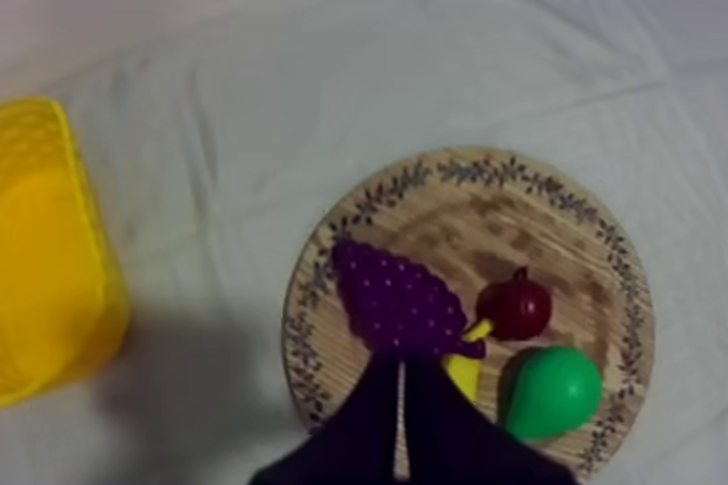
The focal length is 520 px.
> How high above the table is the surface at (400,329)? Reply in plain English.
Its height is 1.9 inches.
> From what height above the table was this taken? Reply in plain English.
It's 16.5 inches up.
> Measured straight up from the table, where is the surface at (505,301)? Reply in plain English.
Its height is 1.5 inches.
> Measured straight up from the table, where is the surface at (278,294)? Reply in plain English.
It's 0.0 inches up.
